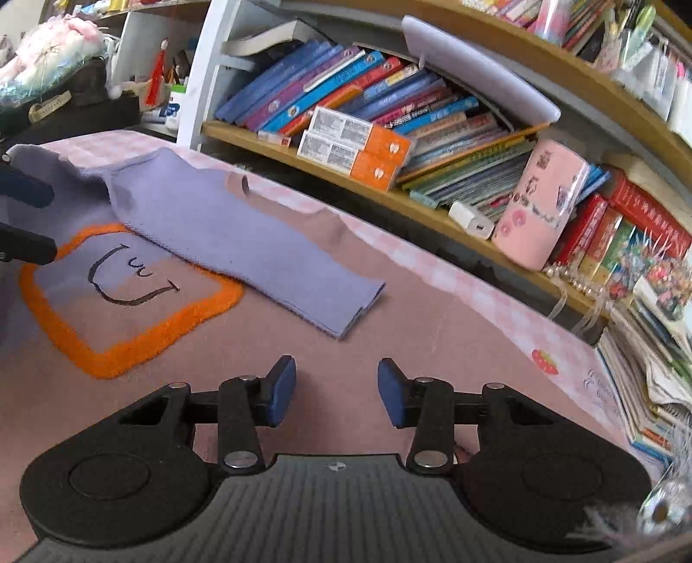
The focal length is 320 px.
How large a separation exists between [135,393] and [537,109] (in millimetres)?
433

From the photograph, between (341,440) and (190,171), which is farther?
(190,171)

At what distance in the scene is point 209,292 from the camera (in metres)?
0.194

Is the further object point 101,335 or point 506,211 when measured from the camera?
point 506,211

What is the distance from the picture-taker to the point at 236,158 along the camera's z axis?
50.7cm

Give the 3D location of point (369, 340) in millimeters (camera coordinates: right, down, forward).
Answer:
(22, 34, 208)

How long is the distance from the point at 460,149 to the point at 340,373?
0.377 meters

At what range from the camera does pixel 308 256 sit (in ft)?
0.822

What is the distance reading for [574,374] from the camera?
26.4 cm

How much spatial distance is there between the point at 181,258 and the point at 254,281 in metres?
0.059

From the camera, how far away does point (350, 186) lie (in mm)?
423

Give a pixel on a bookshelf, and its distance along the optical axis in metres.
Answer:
(389, 204), 0.414 metres

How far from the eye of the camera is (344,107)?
0.439 m

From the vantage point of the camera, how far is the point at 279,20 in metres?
0.493

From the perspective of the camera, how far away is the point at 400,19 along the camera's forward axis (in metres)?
0.369

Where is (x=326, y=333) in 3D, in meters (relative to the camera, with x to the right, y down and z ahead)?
(-0.006, 0.028, 0.200)

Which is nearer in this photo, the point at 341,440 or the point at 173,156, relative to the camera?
the point at 341,440

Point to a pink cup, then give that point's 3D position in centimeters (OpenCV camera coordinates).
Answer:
(541, 208), at (24.6, -9.5, 32.2)

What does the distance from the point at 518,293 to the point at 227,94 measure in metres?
0.602
